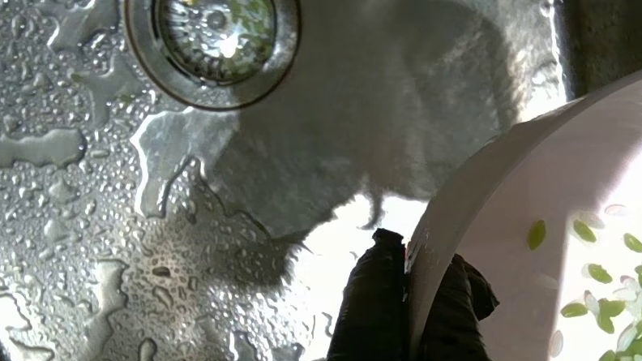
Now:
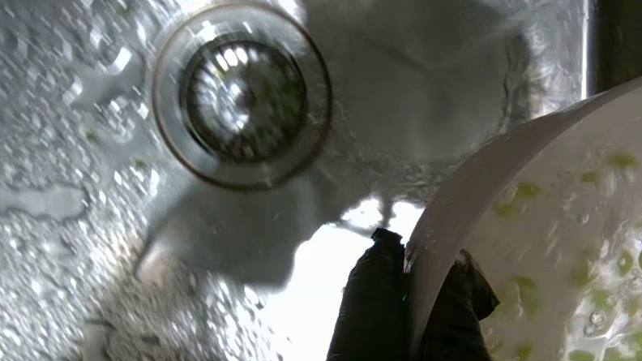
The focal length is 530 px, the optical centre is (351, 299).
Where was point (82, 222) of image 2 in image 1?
[81, 164]
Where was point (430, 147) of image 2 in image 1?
[399, 43]
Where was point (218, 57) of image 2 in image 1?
out of view
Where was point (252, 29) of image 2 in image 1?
out of view
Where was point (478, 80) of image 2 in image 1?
out of view
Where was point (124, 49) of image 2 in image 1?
out of view
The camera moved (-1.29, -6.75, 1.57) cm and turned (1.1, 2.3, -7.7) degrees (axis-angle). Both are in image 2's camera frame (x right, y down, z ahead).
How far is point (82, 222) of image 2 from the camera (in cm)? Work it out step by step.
Match in image 1: (81, 164)
Lens distortion: small
Without the rotation = (81, 164) rotated by (-1.1, -2.3, 7.7) degrees = (76, 135)
Disparity in y = 135 - 222 = -87 px
Pixels from centre = 135 - 299 = -164 px
Depth = (focal length · move down - pixels from centre · move ahead) / disparity = (530 · (-6.75) - (-164) · 1.57) / (-87) = (-3577.5 - (-257.48)) / (-87) = -3320.02 / (-87) = 38.2 cm
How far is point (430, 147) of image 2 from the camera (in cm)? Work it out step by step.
Match in image 1: (399, 43)
Lens distortion: small
Without the rotation = (399, 43) rotated by (-1.1, -2.3, 7.7) degrees = (410, 64)
Disparity in y = 64 - 147 = -83 px
Pixels from centre = 64 - 299 = -235 px
Depth = (focal length · move down - pixels from centre · move ahead) / disparity = (530 · (-6.75) - (-235) · 1.57) / (-83) = (-3577.5 - (-368.95)) / (-83) = -3208.55 / (-83) = 38.7 cm
